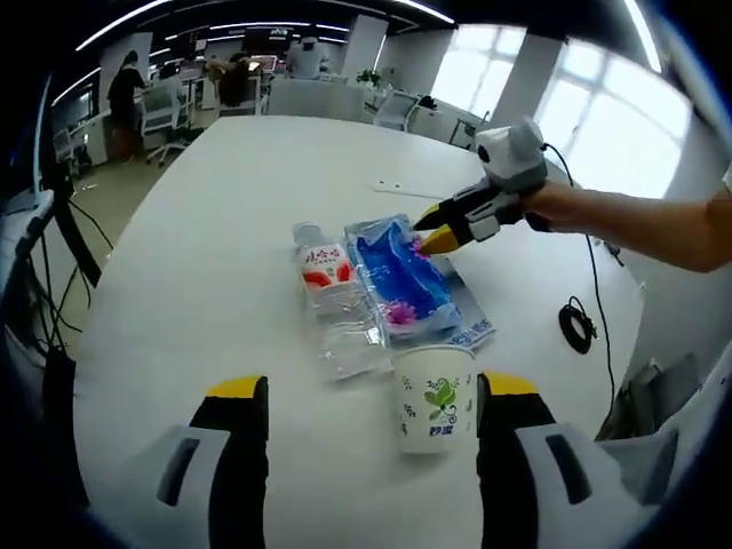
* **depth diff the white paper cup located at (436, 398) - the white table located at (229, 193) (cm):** -18.4
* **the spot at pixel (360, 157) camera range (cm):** 56.3
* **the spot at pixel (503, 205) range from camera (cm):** 22.8
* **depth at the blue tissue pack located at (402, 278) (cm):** 25.3
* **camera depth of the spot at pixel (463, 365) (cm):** 16.6
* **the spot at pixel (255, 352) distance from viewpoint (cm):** 18.8
